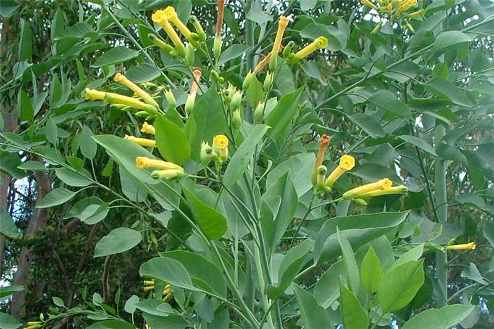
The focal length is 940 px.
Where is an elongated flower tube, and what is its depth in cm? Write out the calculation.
Position in the image: (119, 100)
Opposite edges: (85, 91), (157, 109)
Span in pixels = sqrt((157 - 85)**2 + (109 - 91)**2) = 74 px
True span ~ 4.3 cm
Depth = focal length * true span / span in pixels = 940 * 4.3 / 74 = 54.6 cm
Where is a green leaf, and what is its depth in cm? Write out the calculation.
Position in the image: (353, 232)
Opposite edges: (313, 248), (407, 212)
Span in pixels = sqrt((407 - 313)**2 + (248 - 212)**2) = 101 px
True span ~ 5.3 cm
Depth = focal length * true span / span in pixels = 940 * 5.3 / 101 = 49.3 cm
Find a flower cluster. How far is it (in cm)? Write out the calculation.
Position in the image: (340, 170)
Opposite edges: (314, 164), (403, 192)
Span in pixels = sqrt((403 - 314)**2 + (192 - 164)**2) = 93 px
True span ~ 5.2 cm
Depth = focal length * true span / span in pixels = 940 * 5.2 / 93 = 52.6 cm
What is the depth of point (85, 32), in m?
0.715
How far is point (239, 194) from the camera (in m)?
0.536
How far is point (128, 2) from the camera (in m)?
0.693
